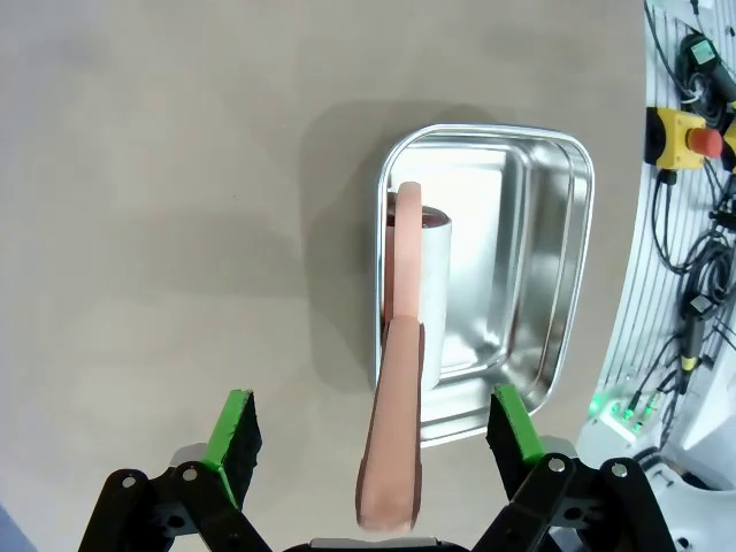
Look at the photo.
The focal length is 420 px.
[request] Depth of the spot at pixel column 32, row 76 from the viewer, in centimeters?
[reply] 15.7 cm.
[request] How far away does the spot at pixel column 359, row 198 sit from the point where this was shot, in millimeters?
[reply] 235 mm.
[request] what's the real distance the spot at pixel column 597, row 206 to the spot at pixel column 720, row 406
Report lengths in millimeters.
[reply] 949 mm.
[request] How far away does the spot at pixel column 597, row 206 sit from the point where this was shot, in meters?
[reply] 0.283 m.
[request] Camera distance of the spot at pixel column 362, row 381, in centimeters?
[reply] 28.3 cm.
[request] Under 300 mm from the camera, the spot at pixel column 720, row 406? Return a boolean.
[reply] False
